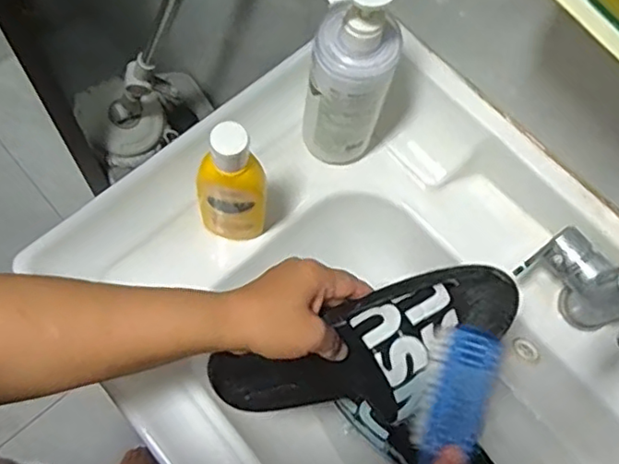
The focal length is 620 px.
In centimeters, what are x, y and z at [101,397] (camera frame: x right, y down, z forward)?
(-46.2, 36.7, 134.6)

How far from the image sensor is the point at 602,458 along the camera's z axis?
67.4 centimetres

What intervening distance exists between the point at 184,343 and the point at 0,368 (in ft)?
0.381

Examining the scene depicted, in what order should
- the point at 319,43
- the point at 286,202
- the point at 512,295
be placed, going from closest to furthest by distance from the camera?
the point at 512,295 → the point at 319,43 → the point at 286,202

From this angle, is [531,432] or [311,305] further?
[531,432]

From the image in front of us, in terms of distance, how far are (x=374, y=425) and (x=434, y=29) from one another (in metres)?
0.424

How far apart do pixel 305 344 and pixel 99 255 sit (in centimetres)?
28.9

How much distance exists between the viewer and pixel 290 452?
0.690m

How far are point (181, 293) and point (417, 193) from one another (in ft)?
1.235

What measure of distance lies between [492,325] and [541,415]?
0.879 feet

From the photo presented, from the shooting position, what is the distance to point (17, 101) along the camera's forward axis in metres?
1.613

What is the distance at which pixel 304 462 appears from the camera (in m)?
0.687

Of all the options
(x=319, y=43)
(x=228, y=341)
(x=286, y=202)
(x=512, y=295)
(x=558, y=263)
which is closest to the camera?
(x=228, y=341)

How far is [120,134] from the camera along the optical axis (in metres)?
1.229

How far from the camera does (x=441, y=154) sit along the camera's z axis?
0.704m

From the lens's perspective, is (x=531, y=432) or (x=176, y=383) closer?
(x=176, y=383)

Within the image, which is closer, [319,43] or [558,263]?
[319,43]

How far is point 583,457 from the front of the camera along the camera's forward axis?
0.682m

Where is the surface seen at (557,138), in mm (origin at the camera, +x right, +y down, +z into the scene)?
(245, -92, 633)

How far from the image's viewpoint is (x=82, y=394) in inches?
52.80

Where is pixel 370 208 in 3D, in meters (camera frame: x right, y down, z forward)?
(0.067, -0.027, 0.694)

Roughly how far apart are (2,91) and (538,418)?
1.542 meters

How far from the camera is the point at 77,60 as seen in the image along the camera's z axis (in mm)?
1570
